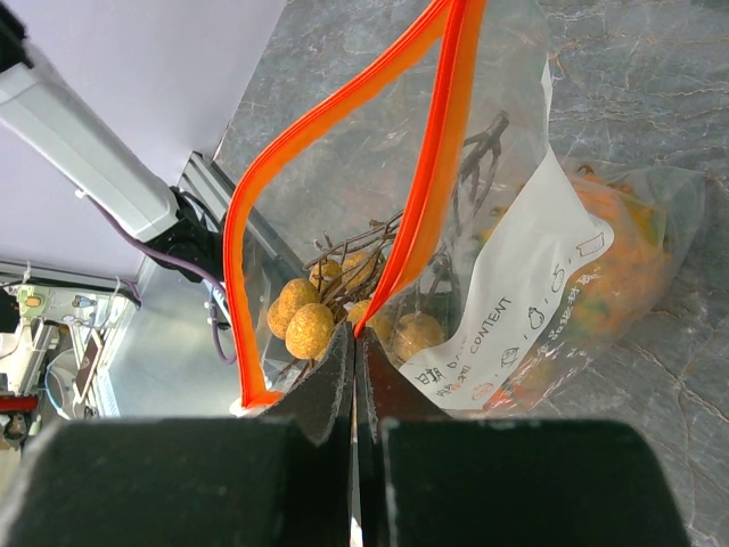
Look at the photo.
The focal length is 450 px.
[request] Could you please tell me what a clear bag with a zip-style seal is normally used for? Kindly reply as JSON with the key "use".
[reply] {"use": "storing food or other small items and keeping them sealed"}
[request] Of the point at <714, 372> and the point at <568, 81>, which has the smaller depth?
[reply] the point at <714, 372>
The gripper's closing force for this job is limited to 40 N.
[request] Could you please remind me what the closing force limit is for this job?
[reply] 40 N
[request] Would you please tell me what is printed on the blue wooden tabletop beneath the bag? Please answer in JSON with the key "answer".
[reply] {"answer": "The surface beneath the bag is not blue wood; it is grey with a marble-like veined pattern, and no print is visible on it."}
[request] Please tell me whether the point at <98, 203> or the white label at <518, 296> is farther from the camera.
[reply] the point at <98, 203>
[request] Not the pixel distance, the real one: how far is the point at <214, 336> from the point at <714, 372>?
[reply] approximately 55 centimetres
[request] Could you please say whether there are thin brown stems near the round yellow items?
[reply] Yes, there are thin brown stems beside the round yellow items.
